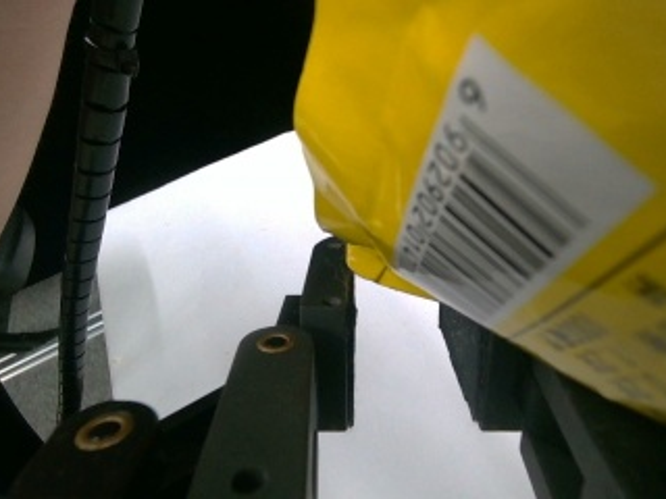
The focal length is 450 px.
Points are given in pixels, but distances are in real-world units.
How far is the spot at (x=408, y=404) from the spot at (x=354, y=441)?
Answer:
32mm
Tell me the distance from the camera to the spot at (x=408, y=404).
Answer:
225mm
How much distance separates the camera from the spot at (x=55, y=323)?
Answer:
1226mm
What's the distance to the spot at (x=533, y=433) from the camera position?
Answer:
91mm
